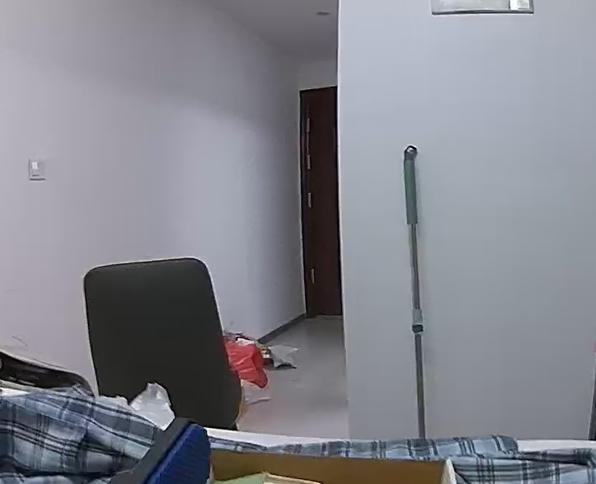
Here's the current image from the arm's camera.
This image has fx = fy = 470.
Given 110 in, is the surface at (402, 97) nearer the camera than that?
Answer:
Yes.
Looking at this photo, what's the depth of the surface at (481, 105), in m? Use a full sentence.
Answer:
Relative to the camera, the surface at (481, 105) sits at a depth of 1.308 m.
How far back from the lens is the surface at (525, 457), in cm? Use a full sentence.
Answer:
The estimated depth of the surface at (525, 457) from the camera is 37.1 cm.
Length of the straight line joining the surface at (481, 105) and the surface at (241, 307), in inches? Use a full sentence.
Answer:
The distance of the surface at (481, 105) from the surface at (241, 307) is about 98.5 in.
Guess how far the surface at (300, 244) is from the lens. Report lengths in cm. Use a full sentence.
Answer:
From the viewpoint of this photo, the surface at (300, 244) is 448.9 cm away.
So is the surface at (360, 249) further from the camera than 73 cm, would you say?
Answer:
Yes.
